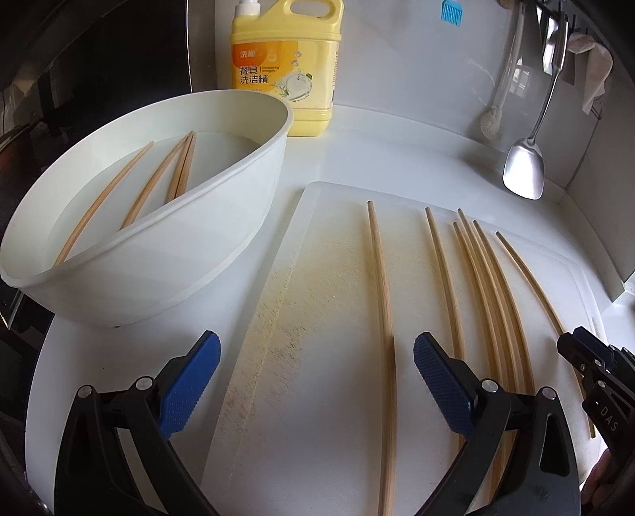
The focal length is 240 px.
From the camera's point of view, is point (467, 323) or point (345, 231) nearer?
point (467, 323)

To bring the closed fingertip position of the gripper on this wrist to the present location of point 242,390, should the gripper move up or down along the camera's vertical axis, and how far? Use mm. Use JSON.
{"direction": "down", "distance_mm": 26}

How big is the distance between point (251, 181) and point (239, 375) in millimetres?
98

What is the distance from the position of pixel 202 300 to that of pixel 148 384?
8.2 centimetres

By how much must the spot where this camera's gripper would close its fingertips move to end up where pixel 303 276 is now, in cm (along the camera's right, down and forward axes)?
(-0.8, -2.8, 1.7)

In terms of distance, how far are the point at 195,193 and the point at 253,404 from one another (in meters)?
0.097

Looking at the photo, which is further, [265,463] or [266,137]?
[266,137]

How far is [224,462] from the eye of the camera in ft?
0.259

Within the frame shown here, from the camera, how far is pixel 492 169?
337 millimetres

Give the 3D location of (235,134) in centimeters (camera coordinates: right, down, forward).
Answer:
(-9.8, -15.5, 24.7)

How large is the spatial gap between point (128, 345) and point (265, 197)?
133 mm

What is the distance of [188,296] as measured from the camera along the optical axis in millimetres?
133

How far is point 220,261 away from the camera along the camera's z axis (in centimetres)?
13.7

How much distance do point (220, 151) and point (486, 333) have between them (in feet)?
0.931

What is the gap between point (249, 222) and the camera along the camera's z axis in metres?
0.141

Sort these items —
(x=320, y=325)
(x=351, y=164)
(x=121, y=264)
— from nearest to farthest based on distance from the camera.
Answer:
(x=121, y=264)
(x=320, y=325)
(x=351, y=164)

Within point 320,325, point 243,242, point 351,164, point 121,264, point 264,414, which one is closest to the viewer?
point 121,264

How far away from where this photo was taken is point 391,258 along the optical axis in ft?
0.529

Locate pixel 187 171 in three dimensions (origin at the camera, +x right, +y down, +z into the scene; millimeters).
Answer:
(-120, -87, 191)

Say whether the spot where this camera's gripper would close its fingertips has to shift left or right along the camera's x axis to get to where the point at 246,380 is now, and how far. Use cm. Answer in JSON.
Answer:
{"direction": "left", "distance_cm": 3.5}

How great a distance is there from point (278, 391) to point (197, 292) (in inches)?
3.24

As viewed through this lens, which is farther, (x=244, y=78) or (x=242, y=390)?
(x=244, y=78)

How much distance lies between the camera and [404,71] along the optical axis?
0.265 m

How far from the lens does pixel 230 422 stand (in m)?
0.092

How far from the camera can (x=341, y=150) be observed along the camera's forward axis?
286 mm

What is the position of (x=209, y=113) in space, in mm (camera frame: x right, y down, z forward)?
(-134, -188, 236)

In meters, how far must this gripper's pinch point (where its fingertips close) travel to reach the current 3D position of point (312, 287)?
0.025
